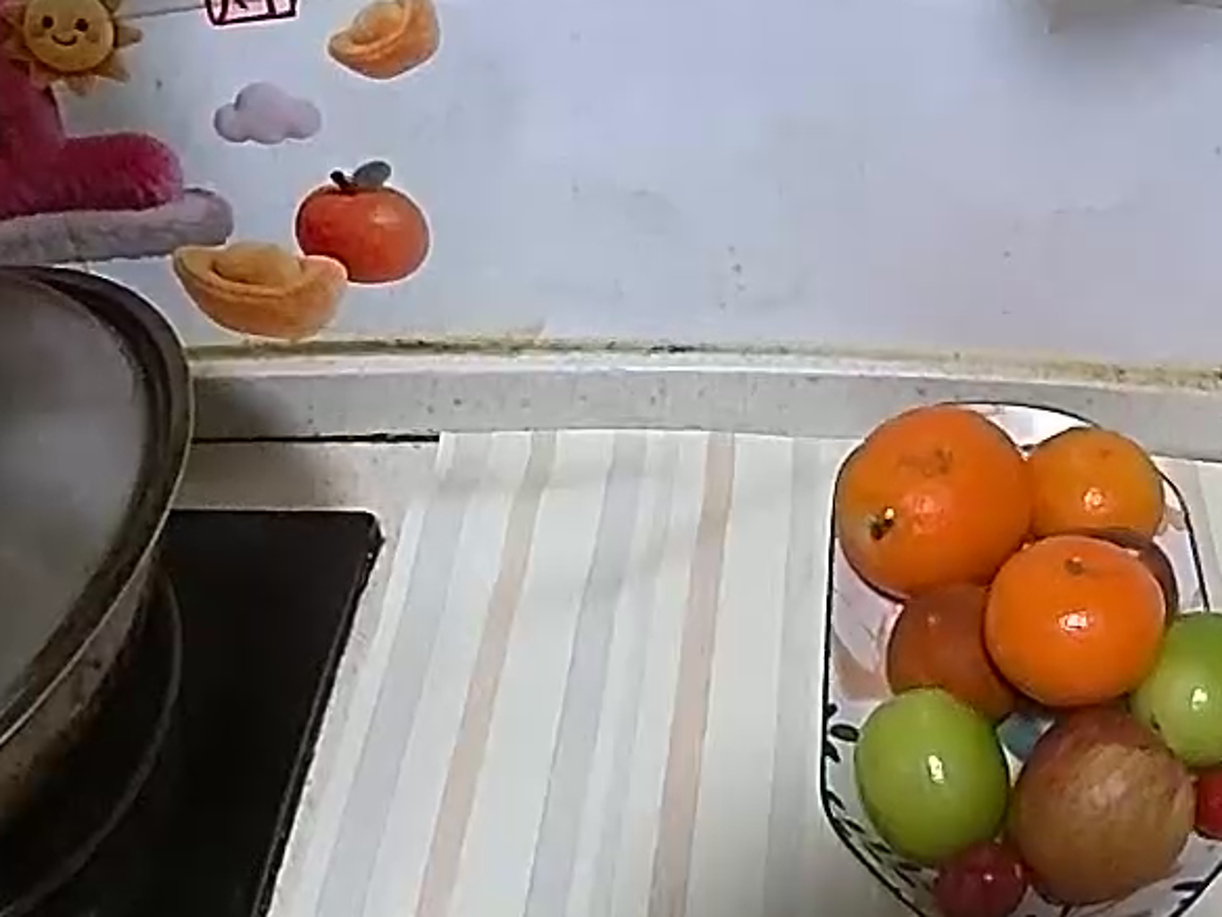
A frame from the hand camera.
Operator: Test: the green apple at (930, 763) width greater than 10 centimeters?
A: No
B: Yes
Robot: A: No
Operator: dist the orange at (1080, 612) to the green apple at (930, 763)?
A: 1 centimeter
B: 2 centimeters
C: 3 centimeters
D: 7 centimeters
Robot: D: 7 centimeters
